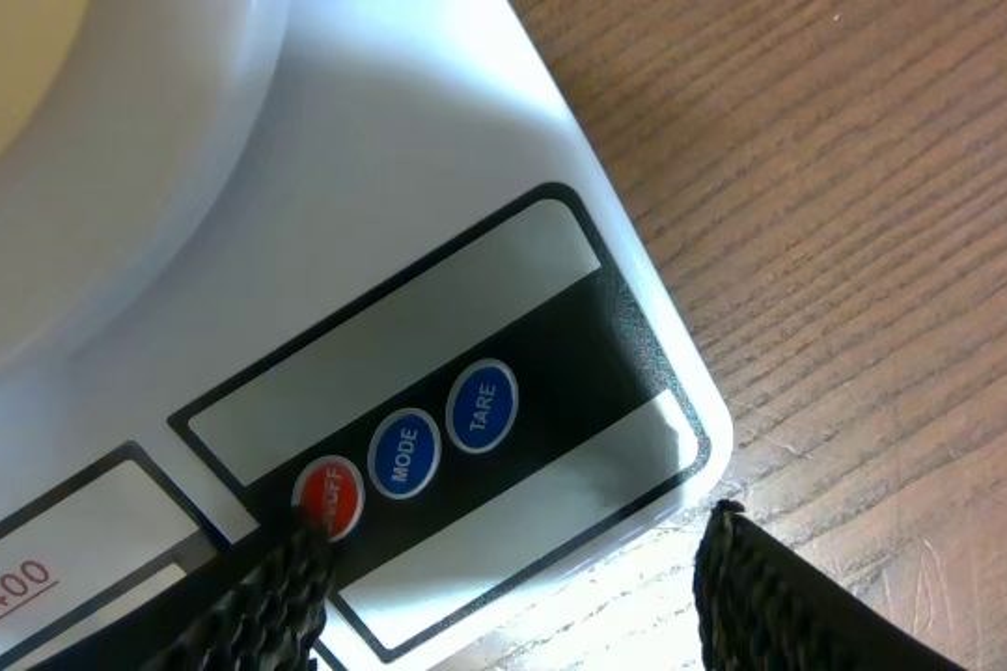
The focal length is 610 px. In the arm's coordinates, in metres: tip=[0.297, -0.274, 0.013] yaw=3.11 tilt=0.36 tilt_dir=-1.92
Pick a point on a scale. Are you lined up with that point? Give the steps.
Scale: at (372, 342)
Going straight down, the gripper lands at: (510, 536)
Gap right in the image: about -0.021 m
Gap up in the image: about 0.033 m
Image right, in the arm's axes = (cos(yaw), sin(yaw)) = (cos(3.11), sin(3.11)) = (-1.000, 0.032)
Image up, in the arm's axes = (-sin(yaw), cos(yaw)) = (-0.032, -1.000)
Move = gap right * image right + gap up * image up = -0.021 * (-1.000, 0.032) + 0.033 * (-0.032, -1.000) = (0.020, -0.034) m
New position = tip + move = (0.297, -0.274) + (0.020, -0.034) = (0.317, -0.308) m
Distance to move = sqrt(0.020^2 + (-0.034)^2) = 0.039 m
Lined up (within 0.02 m)? 0.039 >= 0.02, so no
